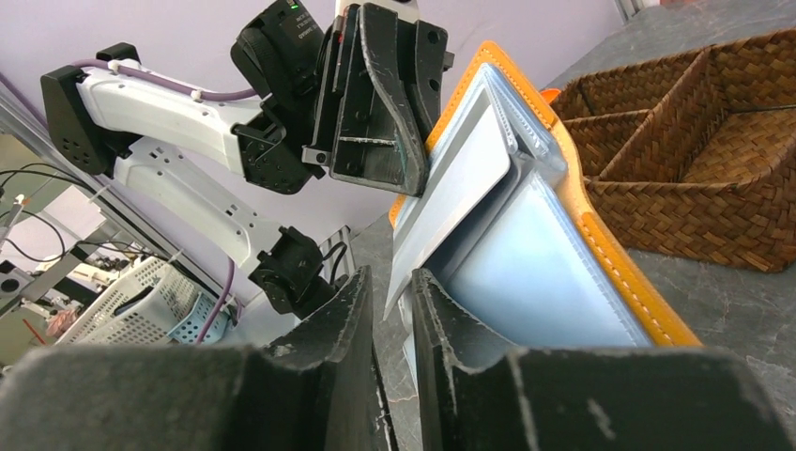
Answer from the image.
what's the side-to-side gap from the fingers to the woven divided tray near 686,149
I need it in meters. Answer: For the woven divided tray near 686,149: 0.273 meters right.
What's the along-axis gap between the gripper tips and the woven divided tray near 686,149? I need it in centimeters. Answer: 21.2 centimeters more.
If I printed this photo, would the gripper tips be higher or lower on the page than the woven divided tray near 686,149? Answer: In the photo, the gripper tips appear lower than the woven divided tray near 686,149.
